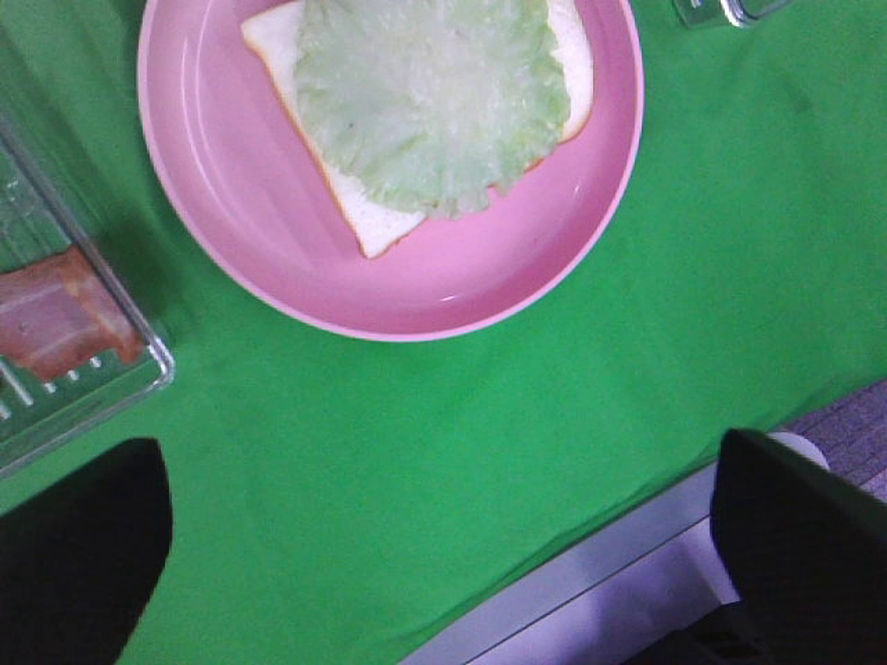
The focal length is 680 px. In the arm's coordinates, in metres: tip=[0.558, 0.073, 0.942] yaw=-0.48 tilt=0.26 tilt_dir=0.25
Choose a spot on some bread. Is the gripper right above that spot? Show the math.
Bread: at (374, 222)
Spot straight below the gripper: (348, 288)
Gap right in the picture: about 0.011 m
Gap up in the picture: about 0.031 m
Picture right, in the arm's axes = (cos(yaw), sin(yaw)) = (cos(-0.48), sin(-0.48)) = (0.887, -0.462)
Picture up, in the arm's axes = (-sin(yaw), cos(yaw)) = (0.462, 0.887)
Move = gap right * picture right + gap up * picture up = 0.011 * (0.887, -0.462) + 0.031 * (0.462, 0.887) = (0.024, 0.022) m
New position = tip + move = (0.558, 0.073) + (0.024, 0.022) = (0.582, 0.095) m
Length of the move = sqrt(0.024^2 + 0.022^2) = 0.033 m
Lined up (within 0.02 m)? 0.033 >= 0.02, so no
